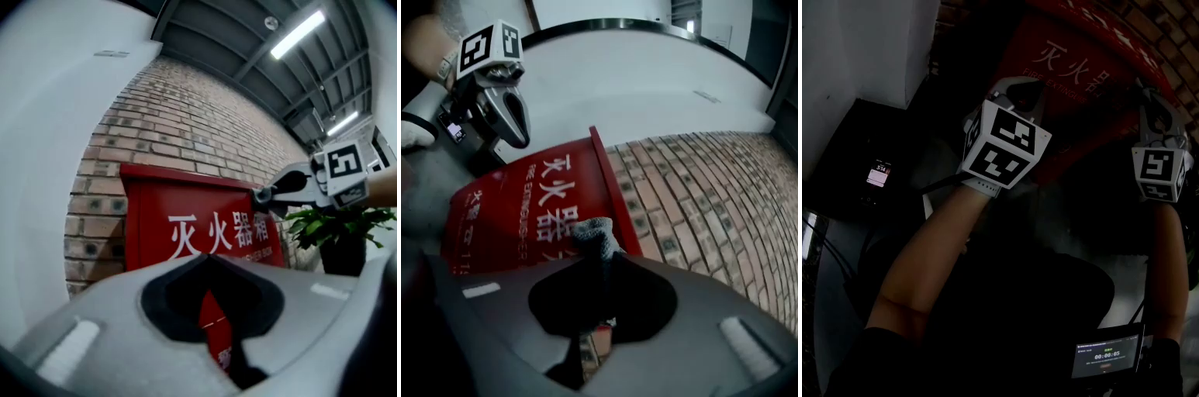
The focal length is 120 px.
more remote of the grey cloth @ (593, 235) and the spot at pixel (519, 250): the spot at pixel (519, 250)
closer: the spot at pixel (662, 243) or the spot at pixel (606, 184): the spot at pixel (606, 184)
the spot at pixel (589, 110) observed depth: 43cm
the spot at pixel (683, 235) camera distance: 29cm
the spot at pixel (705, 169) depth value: 37cm
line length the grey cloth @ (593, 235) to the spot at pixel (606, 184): 9cm
